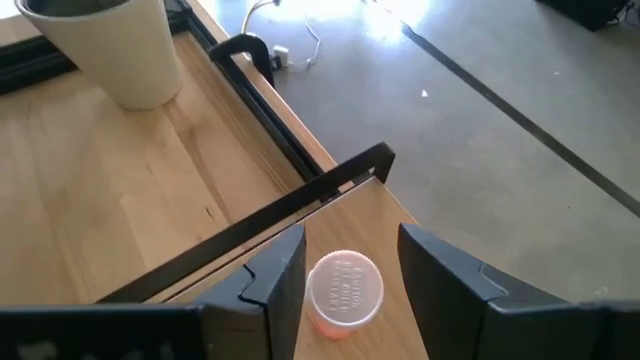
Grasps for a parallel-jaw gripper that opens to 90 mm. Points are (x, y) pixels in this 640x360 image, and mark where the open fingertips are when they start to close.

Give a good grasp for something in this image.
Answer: [[288, 290], [398, 320]]

